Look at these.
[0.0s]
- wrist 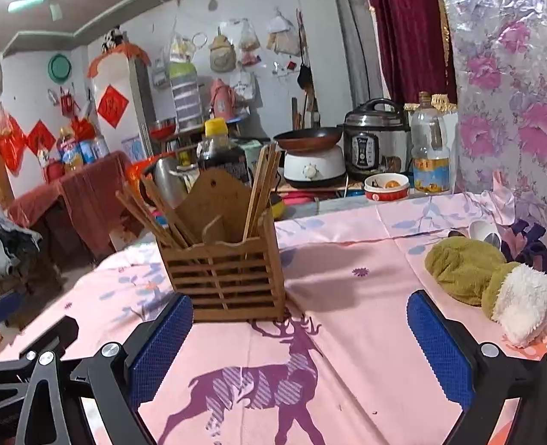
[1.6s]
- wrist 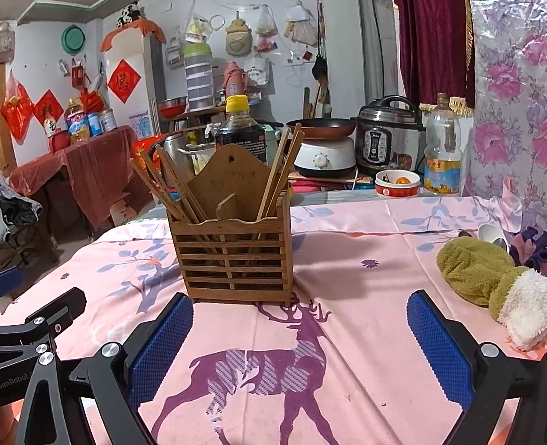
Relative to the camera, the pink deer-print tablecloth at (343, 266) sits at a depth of 38 centimeters.
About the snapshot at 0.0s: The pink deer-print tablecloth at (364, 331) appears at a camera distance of 27 centimeters.
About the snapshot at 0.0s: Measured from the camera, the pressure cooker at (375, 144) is 80 centimeters away.
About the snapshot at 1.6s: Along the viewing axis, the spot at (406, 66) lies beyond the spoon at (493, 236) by 47 centimeters.
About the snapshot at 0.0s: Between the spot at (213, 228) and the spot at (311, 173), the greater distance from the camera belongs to the spot at (311, 173).
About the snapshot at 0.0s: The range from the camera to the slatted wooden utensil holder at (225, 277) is 31 centimeters.
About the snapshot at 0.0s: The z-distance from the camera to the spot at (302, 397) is 21 centimeters.
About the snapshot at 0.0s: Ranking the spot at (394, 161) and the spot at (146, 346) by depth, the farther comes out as the spot at (394, 161).
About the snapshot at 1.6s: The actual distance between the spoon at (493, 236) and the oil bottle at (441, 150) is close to 32 centimeters.
